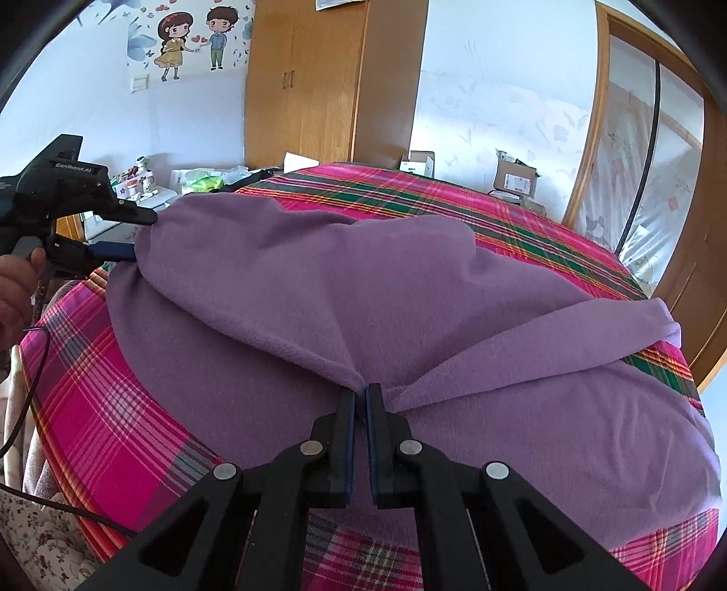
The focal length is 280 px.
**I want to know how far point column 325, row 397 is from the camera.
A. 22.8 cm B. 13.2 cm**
B

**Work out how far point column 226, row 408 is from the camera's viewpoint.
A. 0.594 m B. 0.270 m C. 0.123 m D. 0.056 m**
C

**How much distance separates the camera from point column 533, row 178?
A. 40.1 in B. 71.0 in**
A

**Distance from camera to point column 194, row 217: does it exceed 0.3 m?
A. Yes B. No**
B

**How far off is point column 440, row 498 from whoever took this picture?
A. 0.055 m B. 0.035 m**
A

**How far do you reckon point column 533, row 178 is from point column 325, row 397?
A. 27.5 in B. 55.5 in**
B

